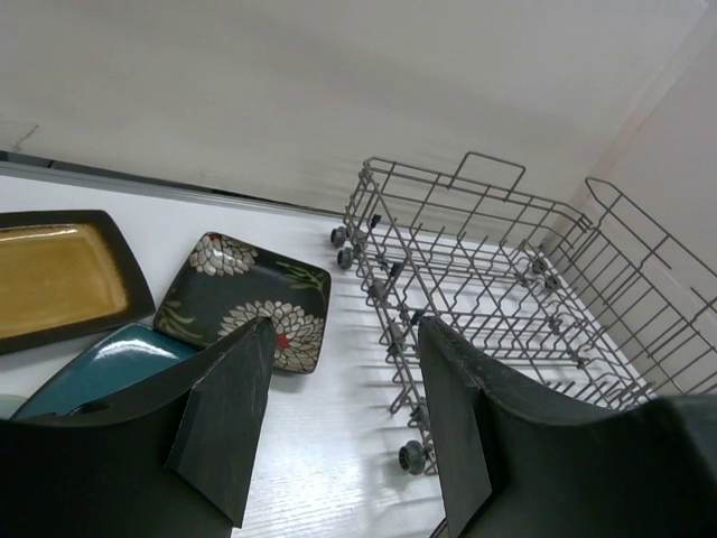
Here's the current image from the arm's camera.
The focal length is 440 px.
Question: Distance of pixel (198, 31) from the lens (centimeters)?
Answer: 56.6cm or so.

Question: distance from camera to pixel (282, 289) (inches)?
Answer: About 23.6in from the camera.

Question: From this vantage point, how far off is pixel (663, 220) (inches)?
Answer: Looks like 33.0in.

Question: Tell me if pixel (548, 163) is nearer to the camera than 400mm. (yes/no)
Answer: No.

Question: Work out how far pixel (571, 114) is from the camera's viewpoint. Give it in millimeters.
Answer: Its depth is about 842mm.

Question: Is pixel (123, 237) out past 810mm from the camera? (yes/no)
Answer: No.

